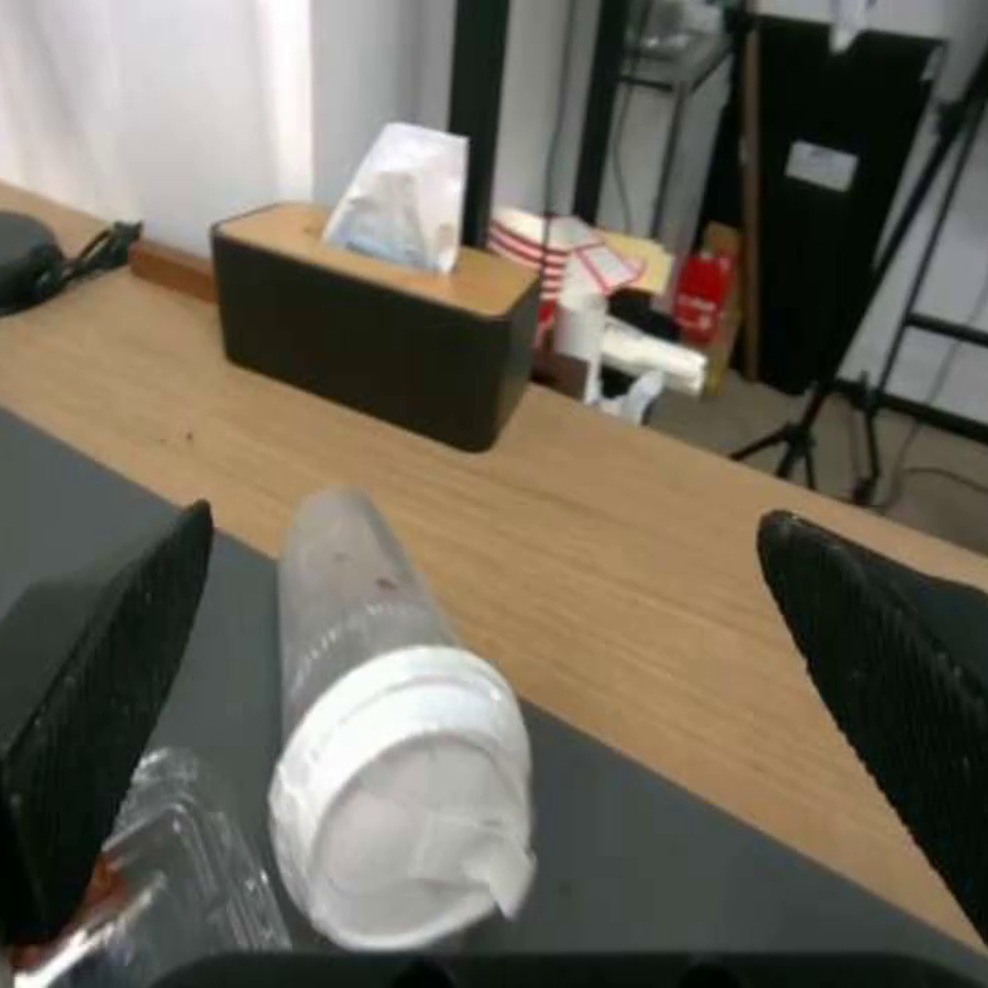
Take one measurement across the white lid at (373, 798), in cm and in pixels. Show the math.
Physical size ≈ 8.4 cm
Opposite edges: (269, 803), (528, 793)
Size in pixels = sqrt((528 - 269)^2 + (803 - 793)^2) = 259 px
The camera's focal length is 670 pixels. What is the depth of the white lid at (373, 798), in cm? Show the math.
Distance from the camera = focal length * physical size / size in pixels = 670 * 8.4 / 259 = 21.7 cm
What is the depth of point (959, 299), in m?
2.009
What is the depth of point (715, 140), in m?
2.158
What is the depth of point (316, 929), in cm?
21.8
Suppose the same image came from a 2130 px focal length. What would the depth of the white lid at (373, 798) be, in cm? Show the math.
Distance from the camera = focal length * physical size / size in pixels = 2130 * 8.4 / 259 = 69.1 cm
